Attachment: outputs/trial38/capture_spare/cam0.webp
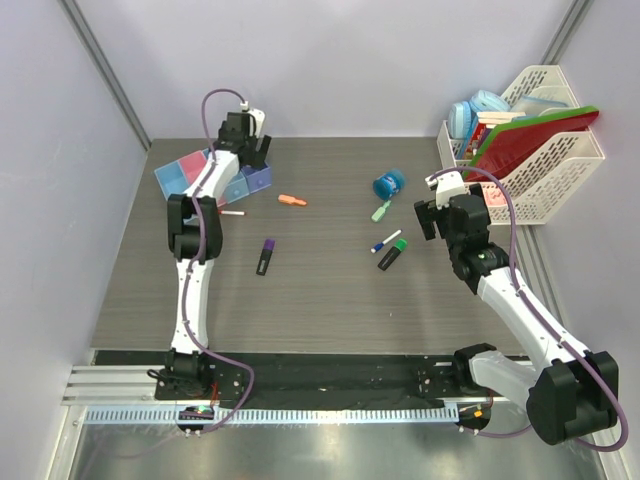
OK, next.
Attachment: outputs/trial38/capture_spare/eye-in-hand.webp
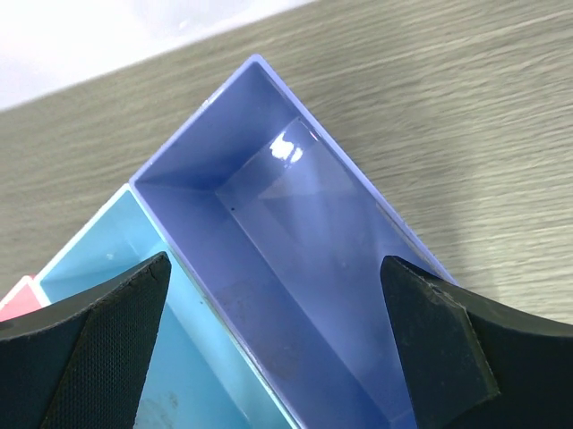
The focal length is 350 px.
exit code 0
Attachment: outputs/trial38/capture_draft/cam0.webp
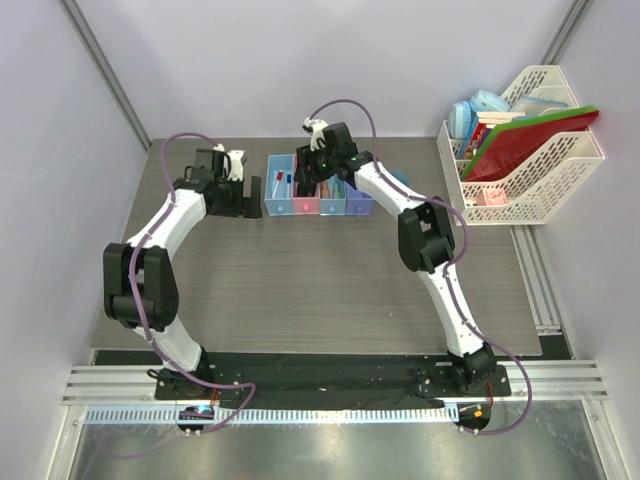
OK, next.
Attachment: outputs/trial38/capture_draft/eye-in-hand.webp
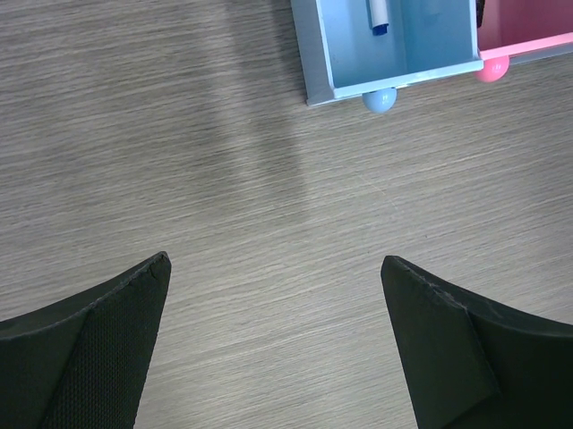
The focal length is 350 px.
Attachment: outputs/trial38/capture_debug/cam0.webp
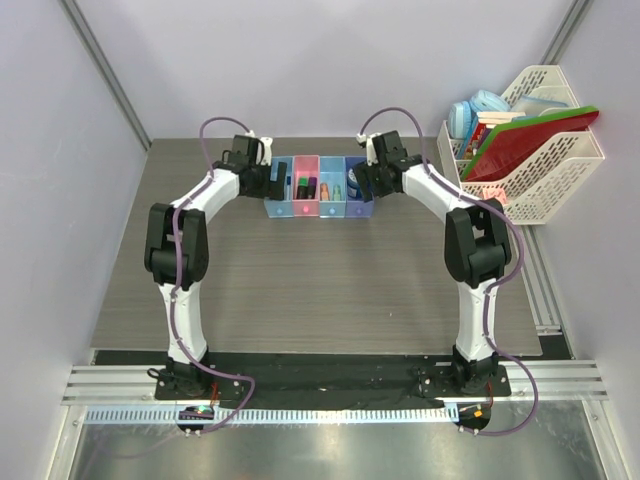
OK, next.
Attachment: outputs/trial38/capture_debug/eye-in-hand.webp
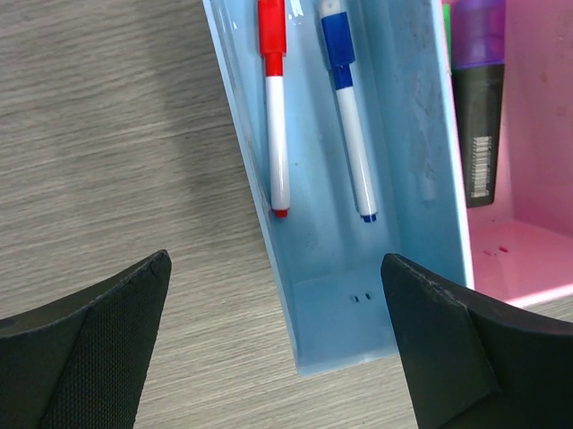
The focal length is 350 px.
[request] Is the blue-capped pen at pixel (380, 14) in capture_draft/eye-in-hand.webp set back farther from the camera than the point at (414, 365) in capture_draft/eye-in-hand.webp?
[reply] yes
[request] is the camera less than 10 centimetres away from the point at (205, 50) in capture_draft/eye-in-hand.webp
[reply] no
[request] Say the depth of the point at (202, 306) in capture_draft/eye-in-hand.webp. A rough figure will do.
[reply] 25 centimetres
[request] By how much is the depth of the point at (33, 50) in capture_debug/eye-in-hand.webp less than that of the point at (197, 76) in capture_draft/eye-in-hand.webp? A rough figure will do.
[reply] 5 centimetres
